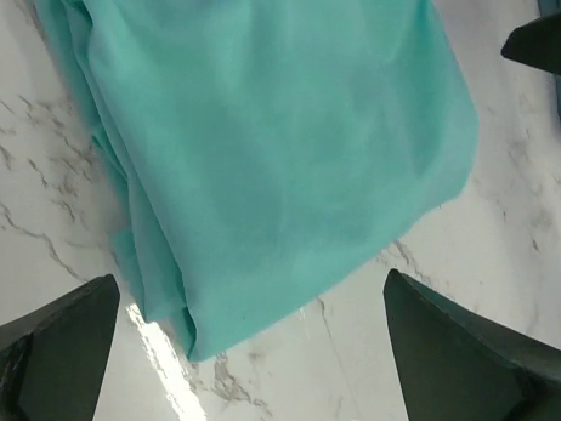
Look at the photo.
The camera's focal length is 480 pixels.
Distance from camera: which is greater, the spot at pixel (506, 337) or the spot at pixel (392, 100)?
the spot at pixel (392, 100)
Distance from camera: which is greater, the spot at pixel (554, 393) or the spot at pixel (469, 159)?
the spot at pixel (469, 159)
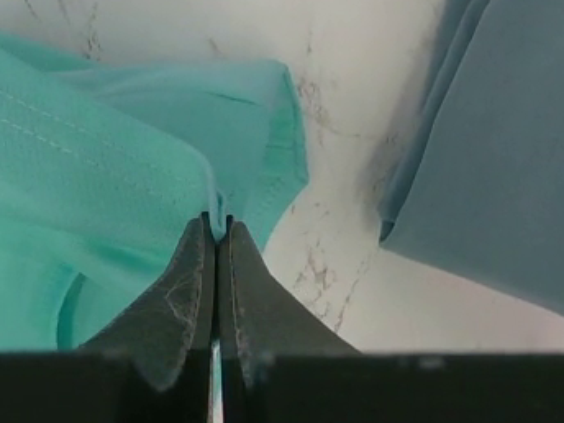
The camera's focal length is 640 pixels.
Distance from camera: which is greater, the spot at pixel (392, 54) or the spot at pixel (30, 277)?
the spot at pixel (392, 54)
